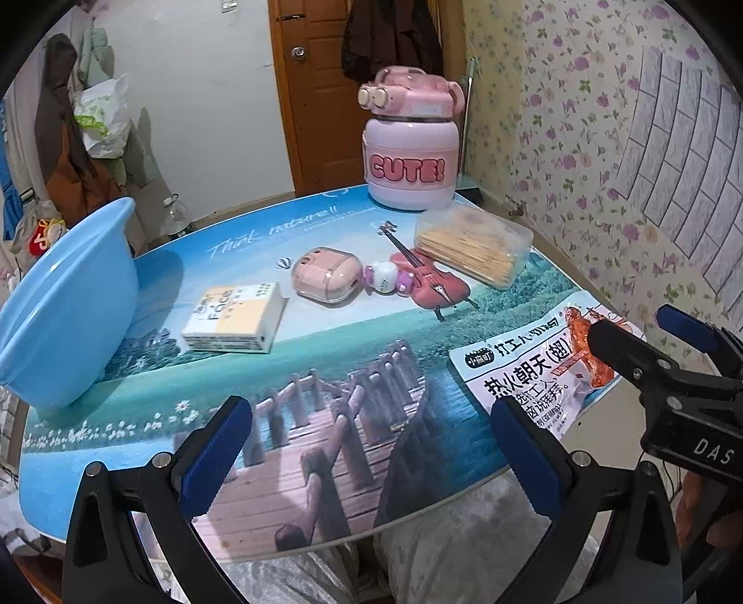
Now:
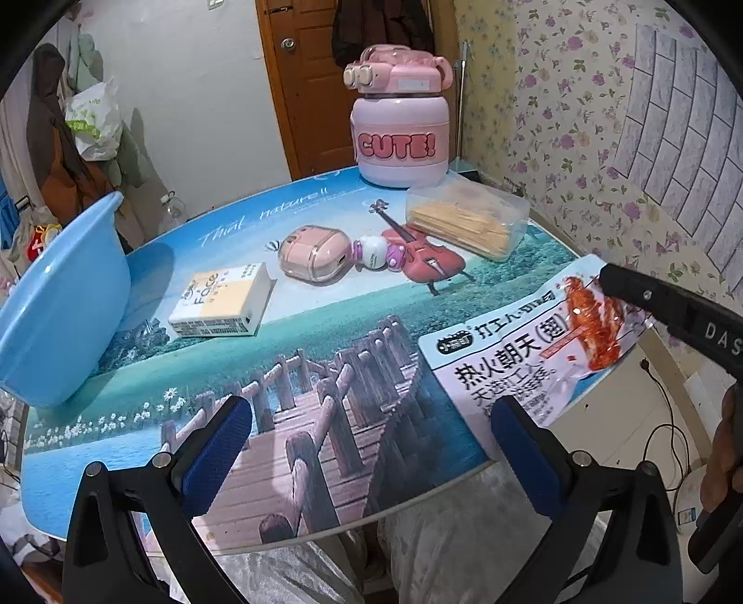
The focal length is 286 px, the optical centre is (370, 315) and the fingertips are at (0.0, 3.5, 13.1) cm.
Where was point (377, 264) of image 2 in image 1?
[387, 289]
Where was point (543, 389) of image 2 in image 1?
[557, 402]
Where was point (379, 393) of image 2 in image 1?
[388, 413]
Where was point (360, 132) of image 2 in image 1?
[372, 153]
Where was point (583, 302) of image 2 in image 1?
[582, 329]
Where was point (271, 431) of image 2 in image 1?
[286, 447]
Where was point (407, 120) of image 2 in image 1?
[418, 145]
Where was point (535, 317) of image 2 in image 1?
[544, 340]
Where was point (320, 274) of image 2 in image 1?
[332, 296]
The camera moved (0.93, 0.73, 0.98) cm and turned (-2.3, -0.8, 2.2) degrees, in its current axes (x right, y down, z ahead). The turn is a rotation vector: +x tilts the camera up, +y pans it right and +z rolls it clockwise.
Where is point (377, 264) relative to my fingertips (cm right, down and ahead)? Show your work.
Same point in image 1: (387, 289)
Lens distortion: small
Corrected for the turn = (387, 289) rotated by (2.3, 0.8, -2.2) degrees = (390, 277)
Shift in x = 390 − 377 = 13 px
Pixels from centre = 390 − 370 = 20 px
Depth = (focal length × move right − pixels from centre × move ahead) / shift = (286 × 0.93 − 20 × 0.98) / 13 = (265.98 − 19.6) / 13 = 246.38 / 13 = 19.0 cm
Right of the camera = (x − centre x) × depth / focal length = (377 − 370) × 19.0 / 286 = 0.5 cm
Down from the camera = (y − centre y) × depth / focal length = (264 − 315) × 19.0 / 286 = -3.4 cm
From the fingertips = (right, down, depth) − fingertips = (0.5, -3.4, 19.0) − (0.0, 3.5, 13.1) = (0.5, -6.9, 5.9) cm
Would closing now pinch that exact spot? no
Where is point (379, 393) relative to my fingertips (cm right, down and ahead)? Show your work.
Same point in image 1: (388, 413)
Lens distortion: too large to triangulate
Depth ≈ 13.5 cm
Right of the camera = (x − centre x) × depth / focal length = (379 − 370) × 13.5 / 286 = 0.4 cm
Down from the camera = (y − centre y) × depth / focal length = (393 − 315) × 13.5 / 286 = 3.7 cm
From the fingertips = (right, down, depth) − fingertips = (0.4, 3.7, 13.5) − (0.0, 3.5, 13.1) = (0.4, 0.2, 0.4) cm
Would closing now pinch that exact spot? yes
